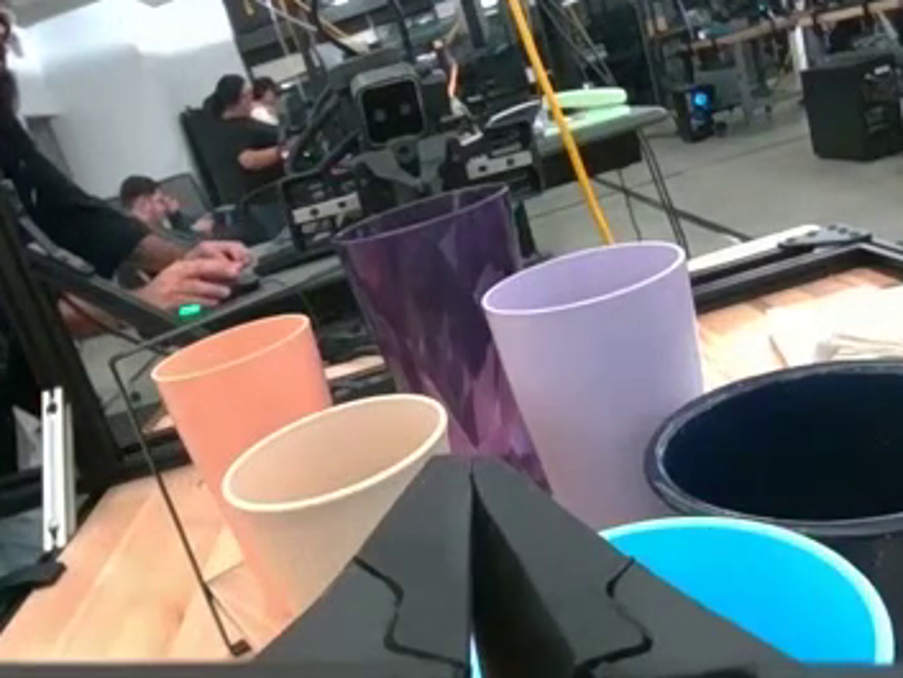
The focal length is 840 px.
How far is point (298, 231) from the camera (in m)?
0.61
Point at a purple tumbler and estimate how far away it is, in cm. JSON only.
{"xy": [589, 313], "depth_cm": 28.4}
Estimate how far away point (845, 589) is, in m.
0.18
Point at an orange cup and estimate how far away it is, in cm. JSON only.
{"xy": [241, 387], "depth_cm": 36.3}
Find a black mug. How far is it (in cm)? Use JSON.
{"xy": [878, 454], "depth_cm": 26.9}
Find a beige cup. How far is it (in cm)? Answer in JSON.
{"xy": [361, 454], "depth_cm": 32.9}
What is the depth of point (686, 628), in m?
0.06
